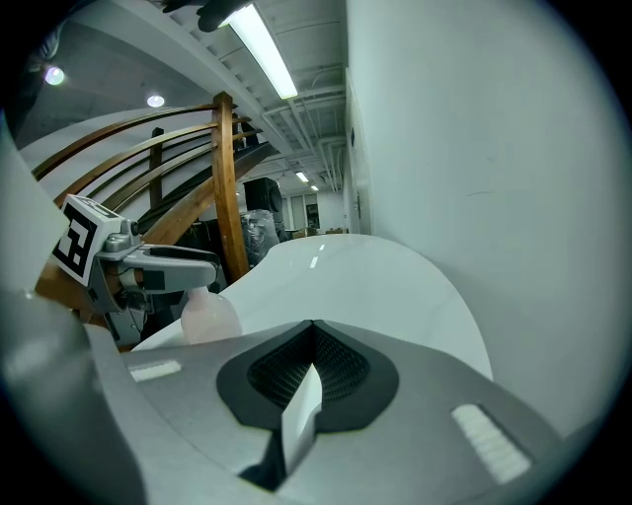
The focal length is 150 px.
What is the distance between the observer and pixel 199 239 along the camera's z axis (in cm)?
139.8

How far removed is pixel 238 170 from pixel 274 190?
0.999m

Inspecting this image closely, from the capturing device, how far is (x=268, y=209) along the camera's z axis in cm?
230.2

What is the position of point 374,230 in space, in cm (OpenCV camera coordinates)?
(39.7, -15.1, 97.6)

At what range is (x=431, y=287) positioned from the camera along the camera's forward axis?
0.768 ft

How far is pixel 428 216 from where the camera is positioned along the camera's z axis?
0.341m

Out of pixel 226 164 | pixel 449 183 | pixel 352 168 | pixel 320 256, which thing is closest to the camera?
pixel 449 183

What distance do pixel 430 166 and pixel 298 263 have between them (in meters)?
0.471

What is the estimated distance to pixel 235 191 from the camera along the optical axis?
1.202m

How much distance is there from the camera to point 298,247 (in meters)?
0.750

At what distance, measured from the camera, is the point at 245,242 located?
161.7 centimetres

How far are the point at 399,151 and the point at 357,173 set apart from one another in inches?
45.68

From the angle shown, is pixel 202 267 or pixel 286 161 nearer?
pixel 202 267

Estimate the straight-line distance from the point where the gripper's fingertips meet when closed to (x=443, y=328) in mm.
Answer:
175

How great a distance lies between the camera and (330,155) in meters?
2.593

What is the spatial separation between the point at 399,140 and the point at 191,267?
644 mm

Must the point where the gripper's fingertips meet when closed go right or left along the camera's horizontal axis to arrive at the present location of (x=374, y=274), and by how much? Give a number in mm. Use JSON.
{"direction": "right", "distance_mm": 144}

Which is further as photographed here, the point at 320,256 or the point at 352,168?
the point at 352,168

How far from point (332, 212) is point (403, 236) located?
331.6 cm

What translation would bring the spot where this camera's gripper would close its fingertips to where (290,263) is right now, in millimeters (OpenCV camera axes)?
(-79, -14, 397)

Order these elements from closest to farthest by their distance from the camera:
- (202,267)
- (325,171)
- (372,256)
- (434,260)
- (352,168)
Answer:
(202,267) < (434,260) < (372,256) < (352,168) < (325,171)

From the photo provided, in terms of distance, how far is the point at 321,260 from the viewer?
1.620 ft

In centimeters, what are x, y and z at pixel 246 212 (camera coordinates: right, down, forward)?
(-80.8, -46.3, 161.9)

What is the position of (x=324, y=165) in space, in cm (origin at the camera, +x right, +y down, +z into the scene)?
(17.1, -183.2, 288.8)

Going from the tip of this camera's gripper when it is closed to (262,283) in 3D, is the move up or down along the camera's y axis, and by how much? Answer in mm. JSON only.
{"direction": "down", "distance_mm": 29}

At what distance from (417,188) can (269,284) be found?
495 millimetres
